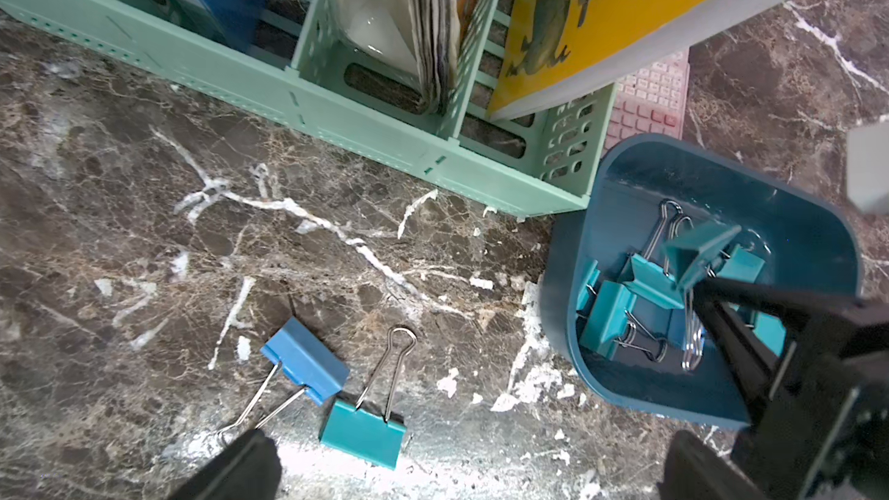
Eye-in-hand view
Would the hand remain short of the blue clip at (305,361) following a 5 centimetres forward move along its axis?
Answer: yes
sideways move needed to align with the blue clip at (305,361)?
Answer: 9.7 centimetres to the left
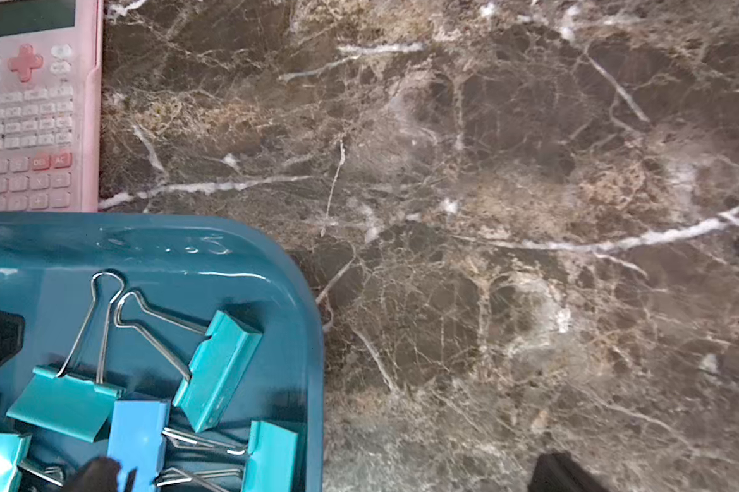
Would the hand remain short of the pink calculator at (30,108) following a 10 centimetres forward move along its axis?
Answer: yes
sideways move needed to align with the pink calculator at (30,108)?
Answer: 17.0 centimetres to the left
